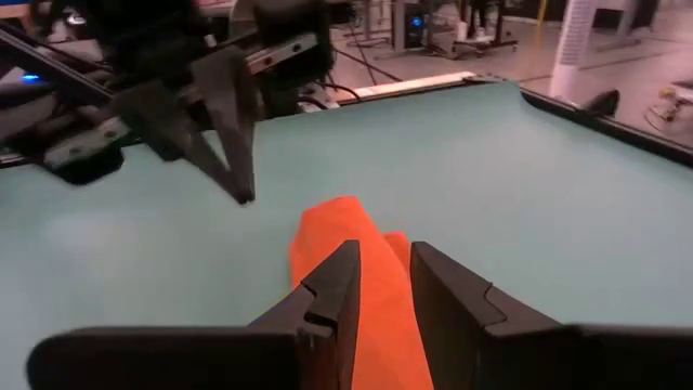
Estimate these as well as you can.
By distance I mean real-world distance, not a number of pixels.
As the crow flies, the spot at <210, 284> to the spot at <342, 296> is 238 mm.
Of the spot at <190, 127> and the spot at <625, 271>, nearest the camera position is the spot at <190, 127>.
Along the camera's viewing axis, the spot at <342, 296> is 69 mm out.
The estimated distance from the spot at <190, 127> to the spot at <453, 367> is 193 mm.
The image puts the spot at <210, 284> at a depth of 275 mm.
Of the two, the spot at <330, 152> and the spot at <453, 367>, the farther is the spot at <330, 152>.
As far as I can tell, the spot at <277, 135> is 551 mm from the camera.
